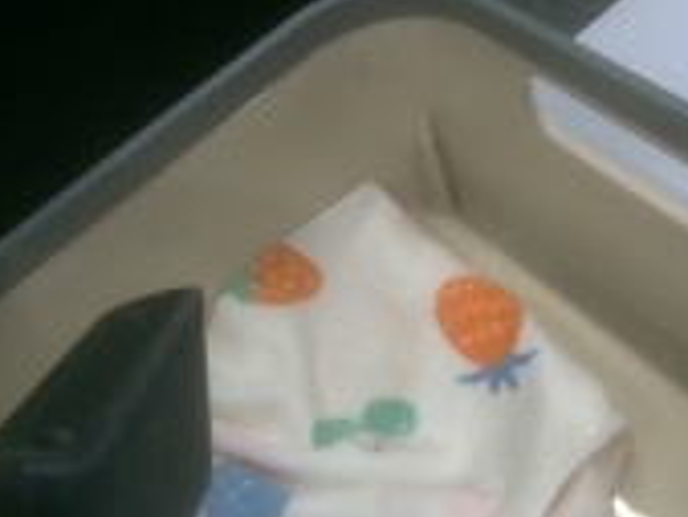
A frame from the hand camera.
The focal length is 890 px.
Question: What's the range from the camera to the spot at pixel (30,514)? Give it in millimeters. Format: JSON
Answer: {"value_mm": 65}

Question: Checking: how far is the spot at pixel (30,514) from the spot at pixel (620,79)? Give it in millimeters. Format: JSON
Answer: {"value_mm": 171}

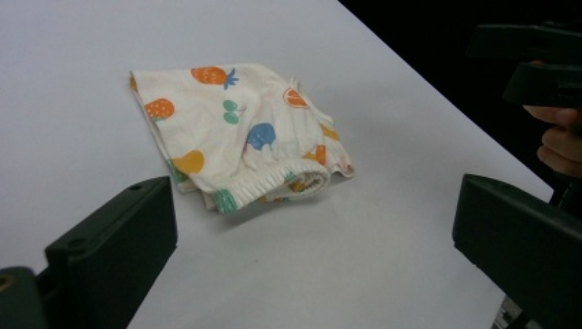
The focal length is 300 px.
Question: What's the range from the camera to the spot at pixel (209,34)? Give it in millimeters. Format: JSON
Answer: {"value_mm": 333}

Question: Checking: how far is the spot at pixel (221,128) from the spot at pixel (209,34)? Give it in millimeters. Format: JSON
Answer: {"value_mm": 157}

